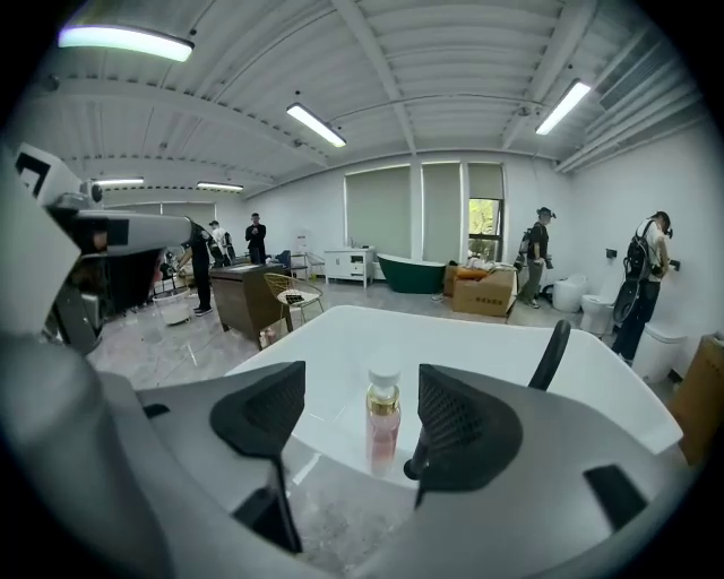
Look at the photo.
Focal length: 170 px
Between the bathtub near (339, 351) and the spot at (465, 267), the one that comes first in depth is the bathtub near (339, 351).
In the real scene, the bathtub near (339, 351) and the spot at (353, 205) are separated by 3.55 meters, point to point.
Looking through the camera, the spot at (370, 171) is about 3.26 meters away.
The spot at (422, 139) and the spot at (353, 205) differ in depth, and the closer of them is the spot at (422, 139).
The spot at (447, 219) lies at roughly 2.94 meters from the camera.
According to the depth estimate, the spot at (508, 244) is 2.53 meters from the camera.
